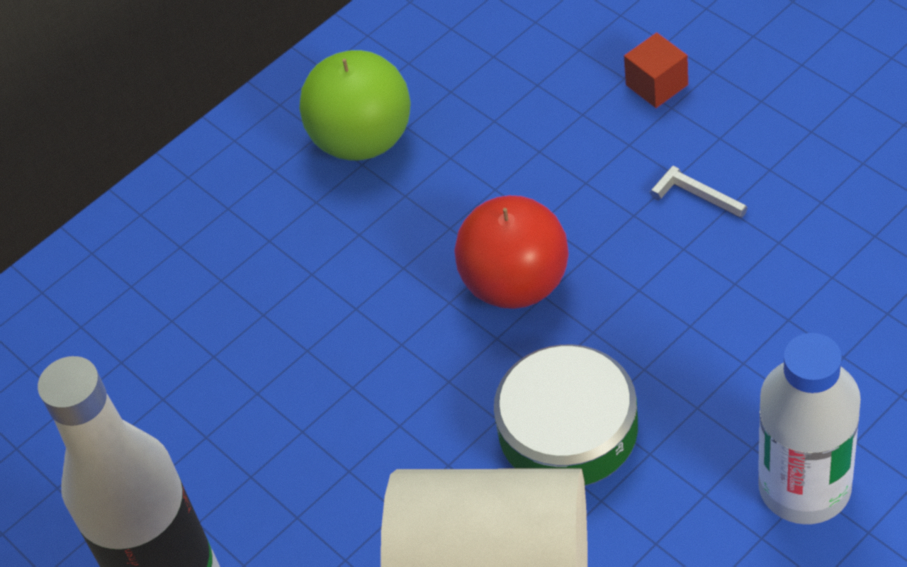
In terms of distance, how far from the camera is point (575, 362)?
1141 millimetres

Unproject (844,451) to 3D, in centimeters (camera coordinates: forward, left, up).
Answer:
(104.5, -21.5, -9.2)

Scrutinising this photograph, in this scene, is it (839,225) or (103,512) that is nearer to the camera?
(103,512)

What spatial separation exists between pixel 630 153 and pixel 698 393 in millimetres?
197

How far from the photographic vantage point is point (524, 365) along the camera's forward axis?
114.4cm

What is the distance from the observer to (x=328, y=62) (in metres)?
1.27

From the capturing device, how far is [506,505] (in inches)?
29.91

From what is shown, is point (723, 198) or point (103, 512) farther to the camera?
point (723, 198)

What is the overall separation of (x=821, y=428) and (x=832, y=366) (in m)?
0.04

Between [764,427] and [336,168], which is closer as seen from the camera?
[764,427]

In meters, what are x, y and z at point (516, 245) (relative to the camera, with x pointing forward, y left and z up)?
(1.165, -0.038, 0.023)

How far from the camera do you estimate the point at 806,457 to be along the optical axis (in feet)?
3.41

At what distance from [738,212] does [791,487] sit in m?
0.23

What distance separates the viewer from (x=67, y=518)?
115.9cm

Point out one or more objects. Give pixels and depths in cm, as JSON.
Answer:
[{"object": "can", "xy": [567, 412], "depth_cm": 112.1}, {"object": "hex key", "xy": [696, 190], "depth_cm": 124.4}]

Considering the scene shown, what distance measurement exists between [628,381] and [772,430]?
0.390 feet

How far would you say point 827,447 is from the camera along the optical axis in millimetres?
1032

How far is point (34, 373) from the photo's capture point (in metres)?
1.23
